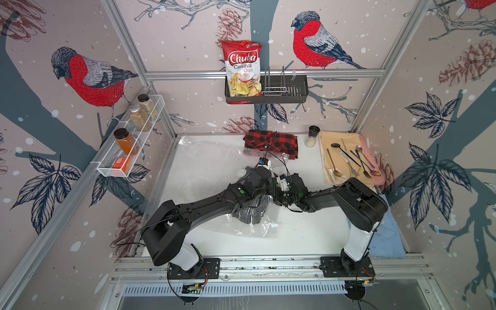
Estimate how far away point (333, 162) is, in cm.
107.7
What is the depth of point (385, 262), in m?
0.764
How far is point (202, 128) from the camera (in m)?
1.264
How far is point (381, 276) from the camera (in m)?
0.726
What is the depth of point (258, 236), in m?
0.797
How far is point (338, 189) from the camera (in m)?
0.550
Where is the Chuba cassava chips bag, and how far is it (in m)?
(243, 67), 0.827 m
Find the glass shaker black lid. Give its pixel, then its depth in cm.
(311, 140), 113.7 cm
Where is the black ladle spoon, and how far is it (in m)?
(335, 145), 1.160 m
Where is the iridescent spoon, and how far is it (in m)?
(373, 172), 1.019 m
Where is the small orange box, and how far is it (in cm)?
(121, 162), 68.7 cm
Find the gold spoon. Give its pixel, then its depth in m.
(336, 173), 1.018 m
